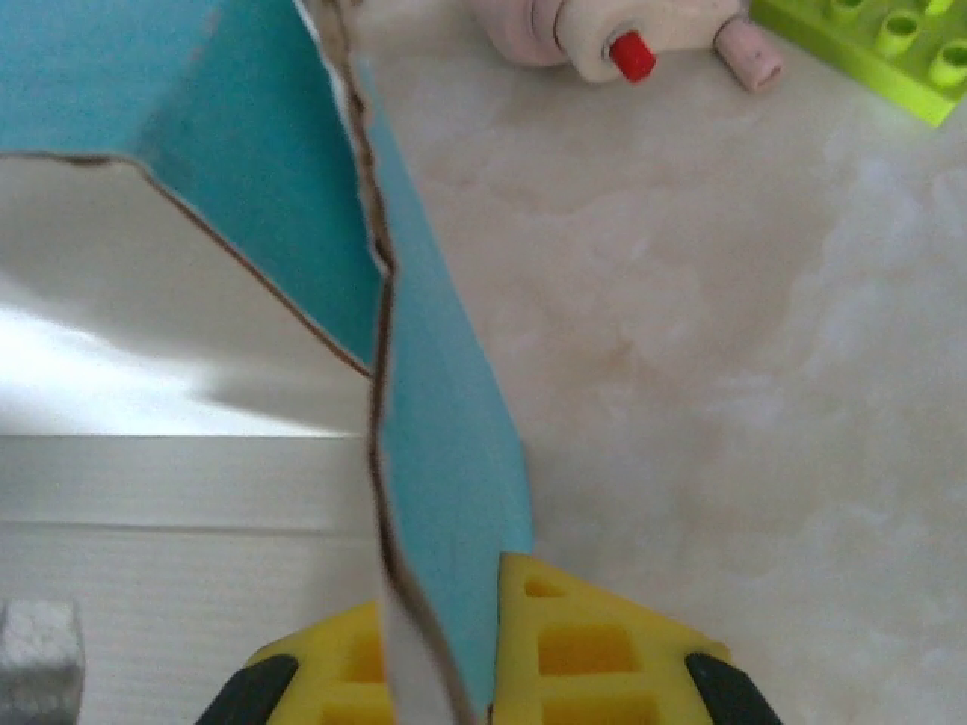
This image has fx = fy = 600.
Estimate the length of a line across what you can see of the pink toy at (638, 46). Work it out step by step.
True size ~ 7.8 cm
Edges: (494, 46), (771, 46)
Size in pixels = 771 - 494 = 277 px
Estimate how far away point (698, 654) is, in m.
0.06
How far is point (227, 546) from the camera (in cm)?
17.0
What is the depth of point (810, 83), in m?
0.17
